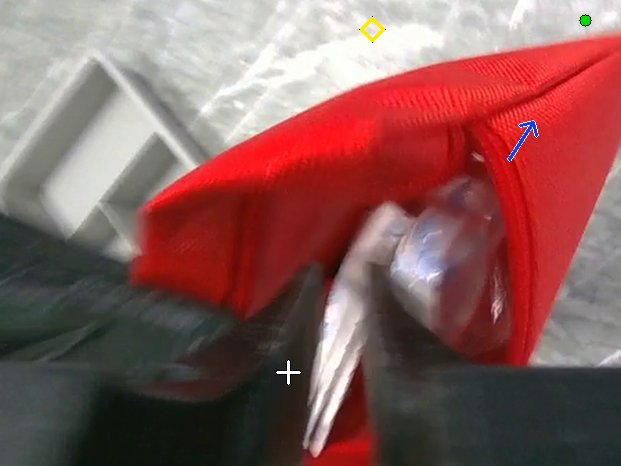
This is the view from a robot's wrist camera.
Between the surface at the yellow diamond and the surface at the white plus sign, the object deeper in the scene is the surface at the yellow diamond.
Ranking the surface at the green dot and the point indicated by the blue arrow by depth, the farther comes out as the surface at the green dot.
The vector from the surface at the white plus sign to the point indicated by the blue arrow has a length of 75 mm.
